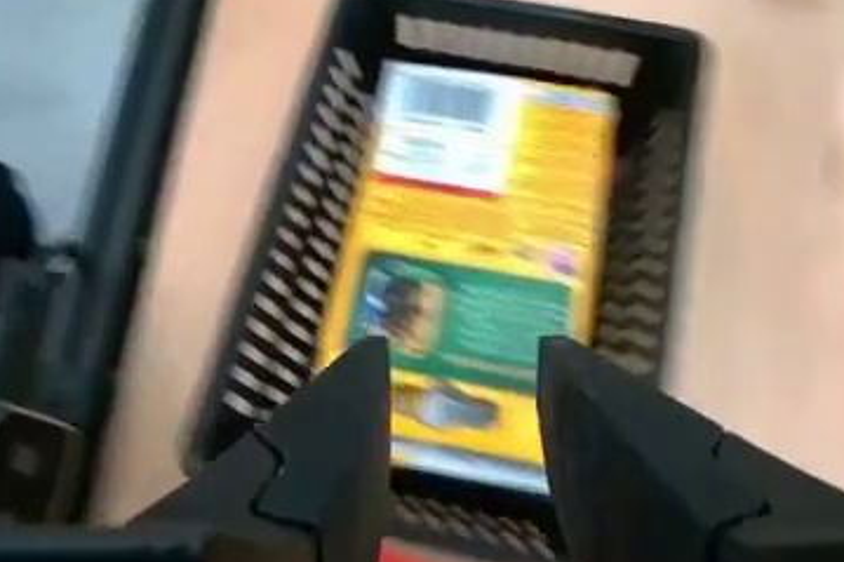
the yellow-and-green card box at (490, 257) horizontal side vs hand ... right
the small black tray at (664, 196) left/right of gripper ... right
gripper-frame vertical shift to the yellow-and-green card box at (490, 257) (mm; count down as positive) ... 26
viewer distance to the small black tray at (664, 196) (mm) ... 215
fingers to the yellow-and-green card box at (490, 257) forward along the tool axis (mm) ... 108
